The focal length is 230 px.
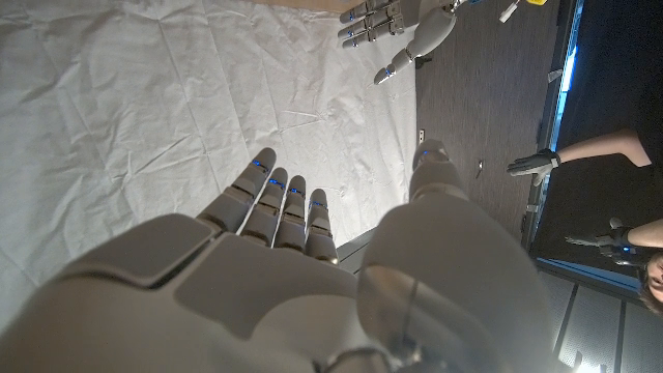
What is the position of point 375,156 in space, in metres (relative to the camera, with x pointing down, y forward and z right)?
(-0.147, 1.035, 0.220)

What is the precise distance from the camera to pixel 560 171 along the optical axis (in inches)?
55.58

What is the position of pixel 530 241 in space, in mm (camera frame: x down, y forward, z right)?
(319, 1590, 1413)

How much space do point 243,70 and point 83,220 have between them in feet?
1.663

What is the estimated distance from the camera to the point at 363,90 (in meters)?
0.927

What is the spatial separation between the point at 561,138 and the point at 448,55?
0.870 m

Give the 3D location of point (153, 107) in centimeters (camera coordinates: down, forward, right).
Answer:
(-18.6, 54.5, -41.0)

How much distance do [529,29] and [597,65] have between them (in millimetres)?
379

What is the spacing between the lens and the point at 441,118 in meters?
1.852

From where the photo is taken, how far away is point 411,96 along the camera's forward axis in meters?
1.106

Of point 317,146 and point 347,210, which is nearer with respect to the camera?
point 317,146

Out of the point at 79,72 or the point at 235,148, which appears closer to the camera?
the point at 79,72

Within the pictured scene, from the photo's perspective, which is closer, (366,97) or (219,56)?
(219,56)

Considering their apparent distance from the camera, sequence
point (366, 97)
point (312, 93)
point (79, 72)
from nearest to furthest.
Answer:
point (79, 72) < point (312, 93) < point (366, 97)

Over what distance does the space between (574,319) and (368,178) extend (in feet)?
4.369

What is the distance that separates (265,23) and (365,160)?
580mm

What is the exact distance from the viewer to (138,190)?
556 millimetres

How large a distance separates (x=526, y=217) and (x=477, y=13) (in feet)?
4.194

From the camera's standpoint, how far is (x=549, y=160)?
1187mm

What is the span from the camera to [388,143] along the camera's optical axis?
1.073m

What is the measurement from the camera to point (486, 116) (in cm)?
161.2

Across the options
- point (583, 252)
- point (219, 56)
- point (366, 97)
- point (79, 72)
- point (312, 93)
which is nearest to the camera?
point (79, 72)

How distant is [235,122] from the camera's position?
0.667 meters
